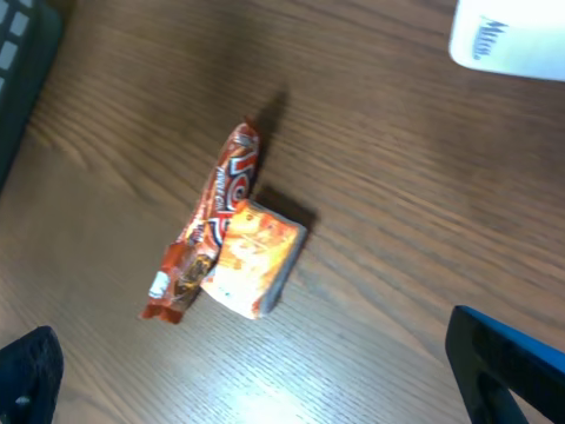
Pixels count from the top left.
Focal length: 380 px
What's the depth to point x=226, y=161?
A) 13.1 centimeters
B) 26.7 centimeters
B
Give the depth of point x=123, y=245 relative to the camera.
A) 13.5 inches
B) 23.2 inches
A
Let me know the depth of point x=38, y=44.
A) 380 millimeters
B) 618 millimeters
A
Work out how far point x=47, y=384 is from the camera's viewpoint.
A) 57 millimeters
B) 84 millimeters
B
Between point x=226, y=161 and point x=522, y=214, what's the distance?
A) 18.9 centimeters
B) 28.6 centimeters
A
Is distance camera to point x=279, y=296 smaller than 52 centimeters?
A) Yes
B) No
A
